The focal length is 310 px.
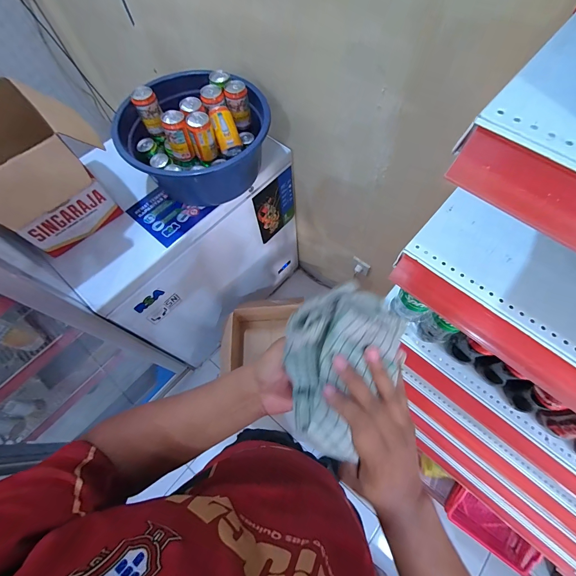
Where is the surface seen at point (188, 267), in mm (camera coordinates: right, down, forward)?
(-329, -70, 1044)

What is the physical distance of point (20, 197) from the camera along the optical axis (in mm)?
723

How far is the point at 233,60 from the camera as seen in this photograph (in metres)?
1.04

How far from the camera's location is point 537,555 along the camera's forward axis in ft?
3.35

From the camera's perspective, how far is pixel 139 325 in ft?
3.41

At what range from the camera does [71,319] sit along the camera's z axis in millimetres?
895

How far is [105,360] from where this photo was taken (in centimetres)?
114.5

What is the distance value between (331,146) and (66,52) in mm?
1822

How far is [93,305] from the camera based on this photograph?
34.15 inches

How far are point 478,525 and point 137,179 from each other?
1818mm

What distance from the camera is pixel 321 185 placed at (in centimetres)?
112.6

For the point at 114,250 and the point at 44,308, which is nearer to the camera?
the point at 44,308

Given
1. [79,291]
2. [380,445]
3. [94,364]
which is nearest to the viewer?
[380,445]

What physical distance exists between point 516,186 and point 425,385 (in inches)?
23.05

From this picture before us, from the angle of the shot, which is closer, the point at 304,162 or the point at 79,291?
the point at 79,291

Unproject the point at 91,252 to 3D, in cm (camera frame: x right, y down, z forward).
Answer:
(-58.2, -10.7, 94.8)

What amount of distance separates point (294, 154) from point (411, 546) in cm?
108.6

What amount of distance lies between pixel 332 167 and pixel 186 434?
911mm

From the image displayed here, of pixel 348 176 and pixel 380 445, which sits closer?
pixel 380 445

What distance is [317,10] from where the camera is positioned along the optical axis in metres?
0.70

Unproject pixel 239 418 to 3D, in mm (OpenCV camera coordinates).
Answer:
(-58, 157, 373)

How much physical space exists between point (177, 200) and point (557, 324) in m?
1.00

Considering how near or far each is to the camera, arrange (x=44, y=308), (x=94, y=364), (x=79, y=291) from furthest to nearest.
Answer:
(x=94, y=364), (x=79, y=291), (x=44, y=308)
